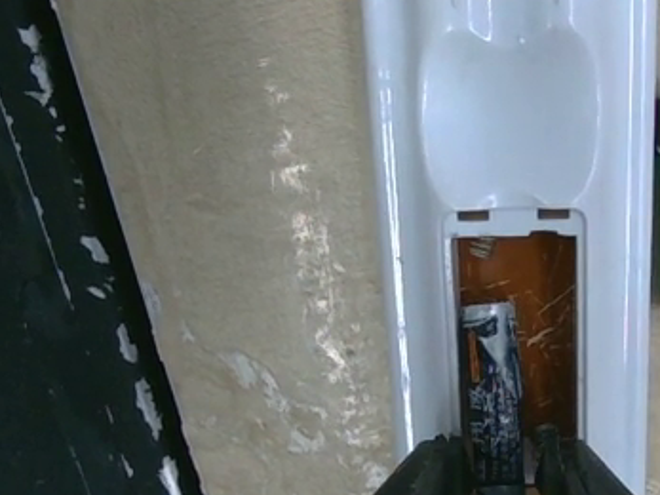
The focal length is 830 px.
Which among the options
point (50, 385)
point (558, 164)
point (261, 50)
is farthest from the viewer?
point (50, 385)

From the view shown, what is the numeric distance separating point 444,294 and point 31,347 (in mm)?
91

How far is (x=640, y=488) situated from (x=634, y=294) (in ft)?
0.137

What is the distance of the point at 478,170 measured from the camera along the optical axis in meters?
0.135

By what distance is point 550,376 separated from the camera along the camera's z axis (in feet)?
0.474

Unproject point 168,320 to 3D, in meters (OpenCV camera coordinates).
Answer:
(-0.032, 0.015, 0.181)

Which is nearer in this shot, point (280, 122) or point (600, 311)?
point (600, 311)

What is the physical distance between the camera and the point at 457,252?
143 millimetres

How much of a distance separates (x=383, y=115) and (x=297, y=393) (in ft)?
0.219

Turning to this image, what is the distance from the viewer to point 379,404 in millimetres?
175

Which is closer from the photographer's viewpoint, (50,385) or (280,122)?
(280,122)

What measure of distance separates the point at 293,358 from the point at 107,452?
46 millimetres

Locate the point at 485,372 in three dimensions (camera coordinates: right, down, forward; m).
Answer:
(0.027, 0.022, 0.142)

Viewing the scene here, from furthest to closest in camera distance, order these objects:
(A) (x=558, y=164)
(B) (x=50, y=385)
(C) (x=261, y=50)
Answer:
(B) (x=50, y=385)
(C) (x=261, y=50)
(A) (x=558, y=164)

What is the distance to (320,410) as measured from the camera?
17.8 cm

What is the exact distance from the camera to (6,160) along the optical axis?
0.575 feet

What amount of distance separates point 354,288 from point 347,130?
0.103 ft

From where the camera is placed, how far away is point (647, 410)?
0.147m

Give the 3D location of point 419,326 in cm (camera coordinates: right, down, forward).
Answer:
(1.6, 1.4, 14.9)

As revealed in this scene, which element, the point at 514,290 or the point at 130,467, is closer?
the point at 514,290

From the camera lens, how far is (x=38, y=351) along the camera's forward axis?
18.5 cm

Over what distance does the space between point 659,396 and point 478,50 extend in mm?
82

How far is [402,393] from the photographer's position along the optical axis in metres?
0.156
